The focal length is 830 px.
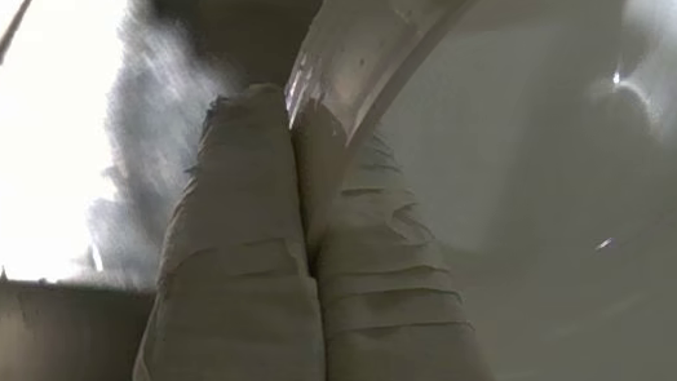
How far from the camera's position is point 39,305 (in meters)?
0.287

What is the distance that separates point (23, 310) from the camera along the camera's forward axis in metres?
0.283

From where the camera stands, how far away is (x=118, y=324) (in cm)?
30.4

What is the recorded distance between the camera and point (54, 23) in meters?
0.248

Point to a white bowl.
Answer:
(672, 154)
